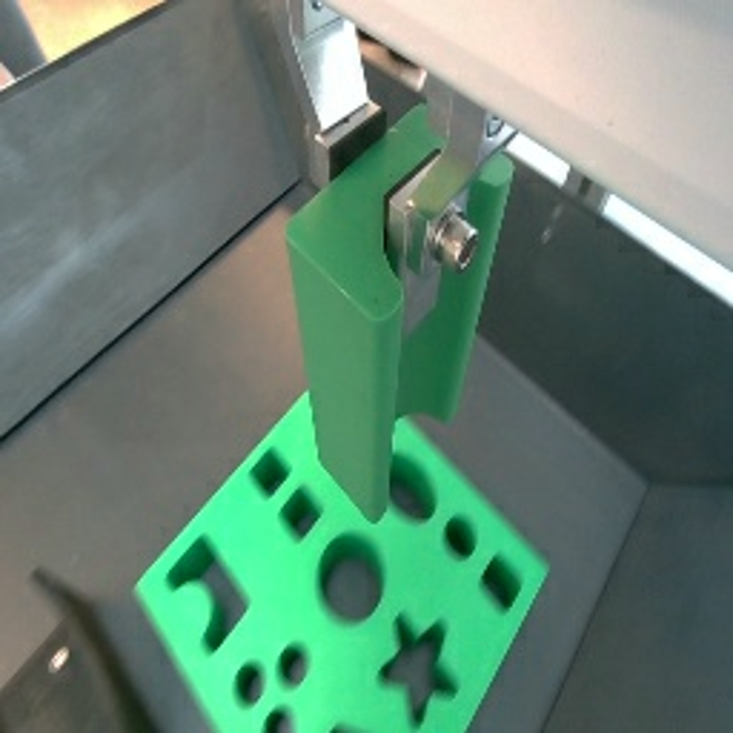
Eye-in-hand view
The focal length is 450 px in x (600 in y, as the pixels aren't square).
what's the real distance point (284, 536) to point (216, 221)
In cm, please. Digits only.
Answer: 32.8
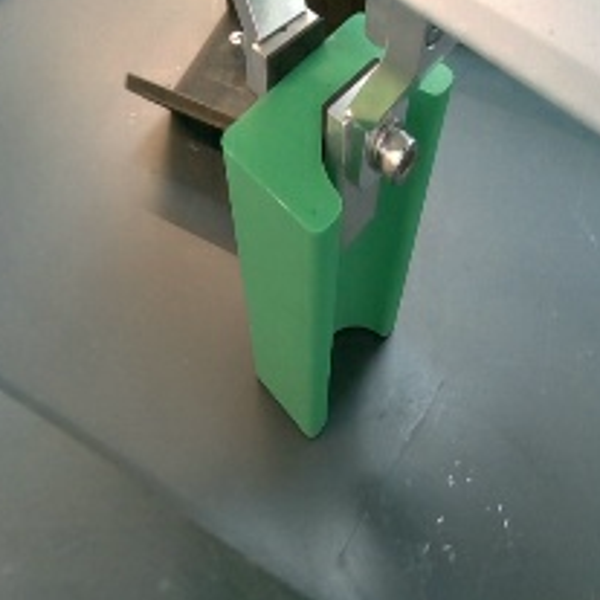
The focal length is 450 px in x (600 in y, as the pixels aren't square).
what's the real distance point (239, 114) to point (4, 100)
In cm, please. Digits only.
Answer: 14.8
